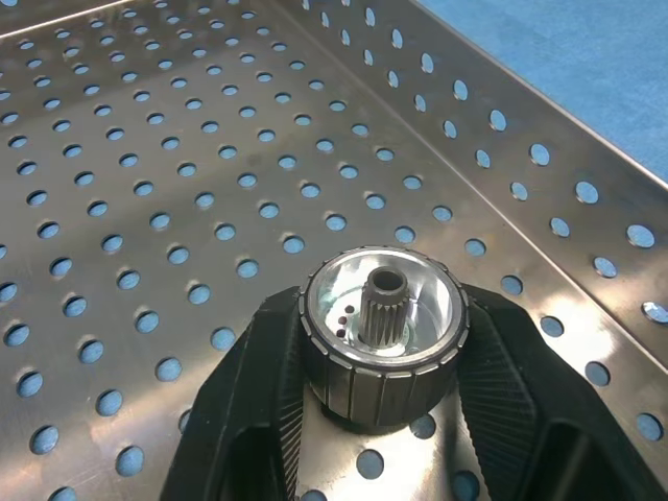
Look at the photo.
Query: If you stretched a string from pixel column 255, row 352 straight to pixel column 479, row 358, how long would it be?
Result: 0.042 m
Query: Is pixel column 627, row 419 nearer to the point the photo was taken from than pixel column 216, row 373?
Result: no
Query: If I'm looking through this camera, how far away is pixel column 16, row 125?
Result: 0.160 m
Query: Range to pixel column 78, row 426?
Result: 0.100 m
